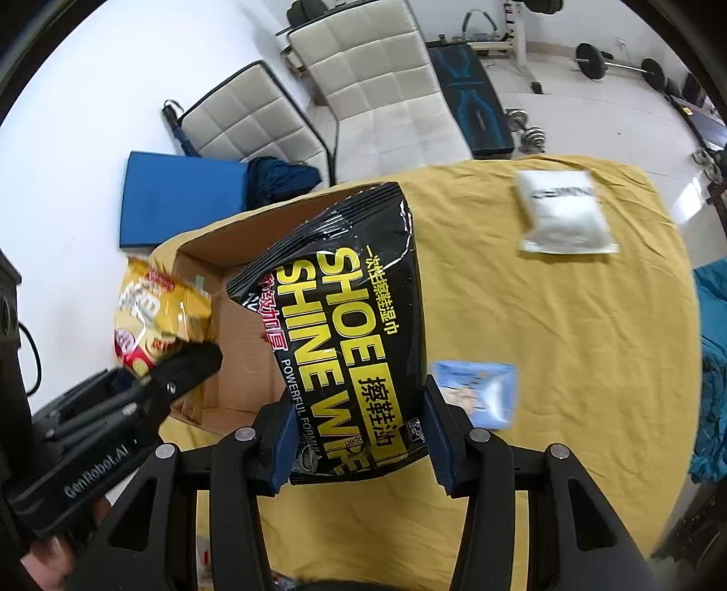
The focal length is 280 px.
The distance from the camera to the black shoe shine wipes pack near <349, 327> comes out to 10.1 cm.
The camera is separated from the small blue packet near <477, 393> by 27.3 cm.
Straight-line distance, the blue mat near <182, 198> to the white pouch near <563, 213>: 90.0 cm.
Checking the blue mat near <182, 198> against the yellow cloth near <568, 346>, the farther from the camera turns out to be the blue mat.
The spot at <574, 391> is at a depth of 24.4 cm.
